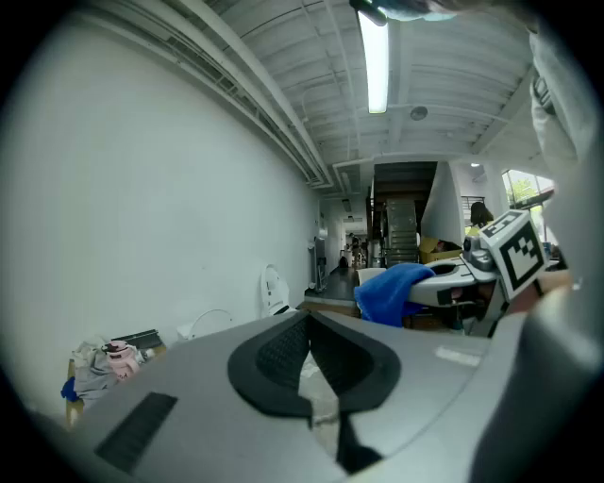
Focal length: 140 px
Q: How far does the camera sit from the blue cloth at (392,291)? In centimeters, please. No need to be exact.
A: 16 cm
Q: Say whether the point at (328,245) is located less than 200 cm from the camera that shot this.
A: nope
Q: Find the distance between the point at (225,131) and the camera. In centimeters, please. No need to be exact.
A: 106 cm
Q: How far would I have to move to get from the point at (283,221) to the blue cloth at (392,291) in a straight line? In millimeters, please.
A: 1929 mm
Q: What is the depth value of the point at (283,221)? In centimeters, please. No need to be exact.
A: 202 cm
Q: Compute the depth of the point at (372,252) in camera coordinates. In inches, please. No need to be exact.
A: 121 in
